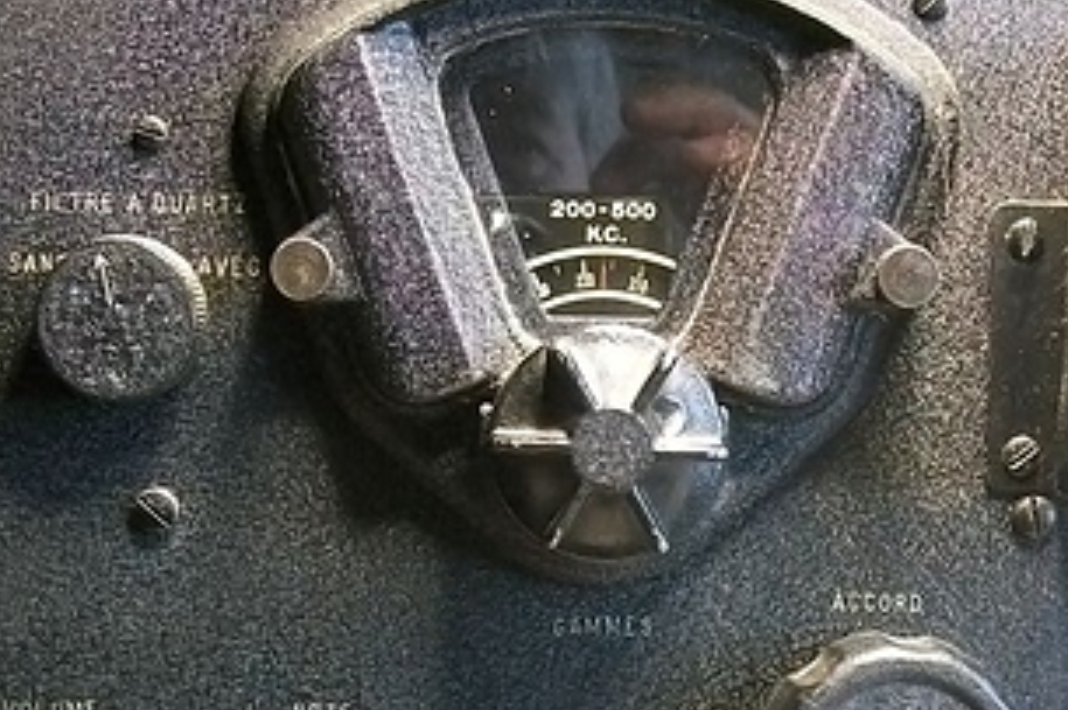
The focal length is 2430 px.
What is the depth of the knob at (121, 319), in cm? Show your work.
Edge pixels: (34, 319), (208, 319)
Actual size: about 3.4 cm
Apparent size = 208 - 34 = 174 px
Distance from the camera = focal length * actual size / apparent size = 2430 * 3.4 / 174 = 47.5 cm
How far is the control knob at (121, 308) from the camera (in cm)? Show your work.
Edge pixels: (34, 318), (208, 318)
Actual size: about 3.4 cm
Apparent size = 208 - 34 = 174 px
Distance from the camera = focal length * actual size / apparent size = 2430 * 3.4 / 174 = 47.5 cm
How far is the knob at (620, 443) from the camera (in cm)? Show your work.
Edge pixels: (482, 443), (727, 443)
Actual size: about 4.9 cm
Apparent size = 727 - 482 = 245 px
Distance from the camera = focal length * actual size / apparent size = 2430 * 4.9 / 245 = 48.6 cm
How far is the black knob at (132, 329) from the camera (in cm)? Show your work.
Edge pixels: (34, 319), (208, 319)
Actual size: about 3.4 cm
Apparent size = 208 - 34 = 174 px
Distance from the camera = focal length * actual size / apparent size = 2430 * 3.4 / 174 = 47.5 cm
